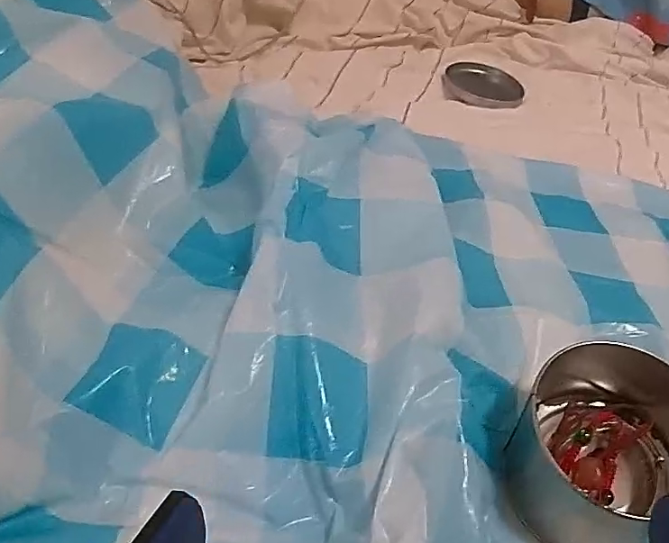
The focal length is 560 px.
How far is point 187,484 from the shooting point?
0.212 meters

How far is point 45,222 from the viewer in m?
0.241

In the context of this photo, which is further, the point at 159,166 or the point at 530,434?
the point at 159,166

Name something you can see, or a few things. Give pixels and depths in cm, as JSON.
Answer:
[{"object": "cream quilt", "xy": [654, 117], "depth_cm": 61.9}, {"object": "open round metal tin", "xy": [618, 450], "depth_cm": 22.4}, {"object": "blue-and-white checked plastic sheet", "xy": [68, 315], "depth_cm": 23.8}]

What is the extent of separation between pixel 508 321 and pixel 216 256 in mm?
165

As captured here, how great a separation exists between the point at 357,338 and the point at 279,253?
0.054 m

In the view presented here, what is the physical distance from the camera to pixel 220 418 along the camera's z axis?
0.224m

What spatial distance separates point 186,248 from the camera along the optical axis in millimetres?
304

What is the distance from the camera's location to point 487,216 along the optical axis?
365mm

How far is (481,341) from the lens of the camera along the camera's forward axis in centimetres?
26.4

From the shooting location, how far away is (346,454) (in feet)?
0.714

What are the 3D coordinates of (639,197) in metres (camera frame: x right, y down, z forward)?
(0.269, -0.074, 0.444)

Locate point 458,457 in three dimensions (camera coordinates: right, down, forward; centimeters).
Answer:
(4.9, 7.5, 21.2)

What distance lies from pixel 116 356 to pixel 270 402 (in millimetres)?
77

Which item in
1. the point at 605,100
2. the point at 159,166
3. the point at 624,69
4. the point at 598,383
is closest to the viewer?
the point at 598,383

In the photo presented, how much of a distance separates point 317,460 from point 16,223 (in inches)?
6.83

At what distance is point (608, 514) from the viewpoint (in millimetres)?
173

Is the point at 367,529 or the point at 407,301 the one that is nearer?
the point at 367,529
